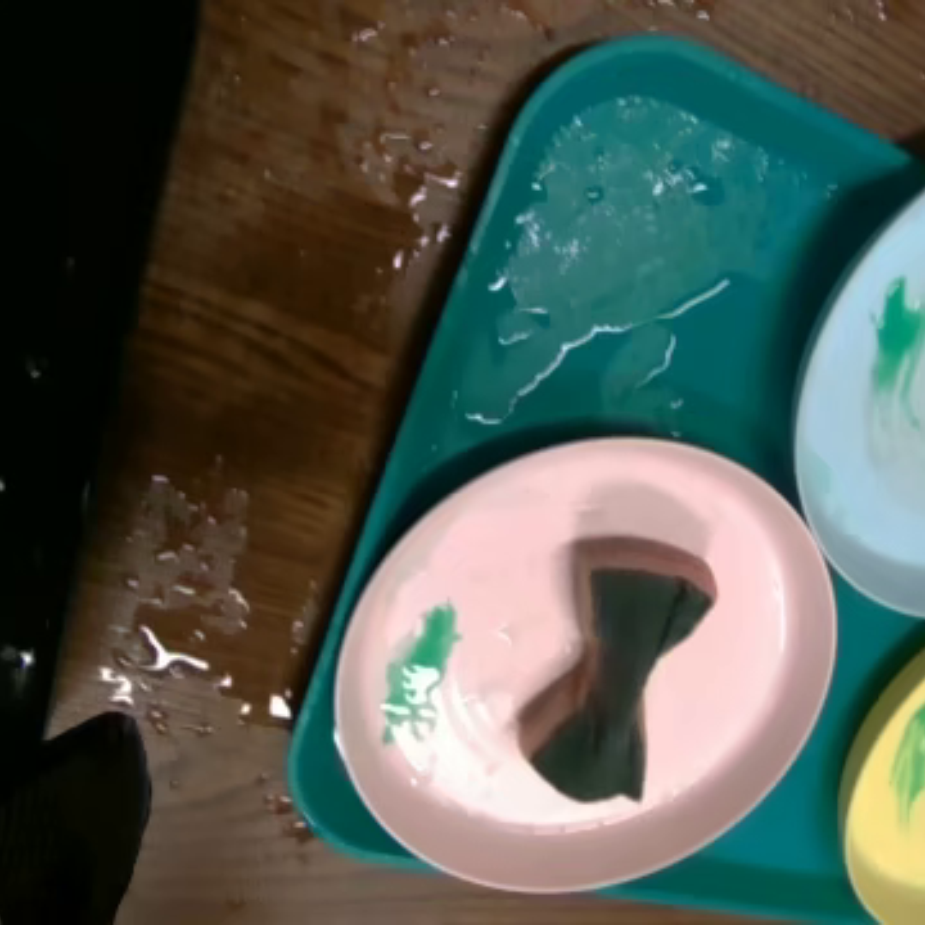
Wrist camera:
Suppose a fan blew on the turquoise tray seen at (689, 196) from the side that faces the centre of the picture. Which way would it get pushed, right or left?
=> right
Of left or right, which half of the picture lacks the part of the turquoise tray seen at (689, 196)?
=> left
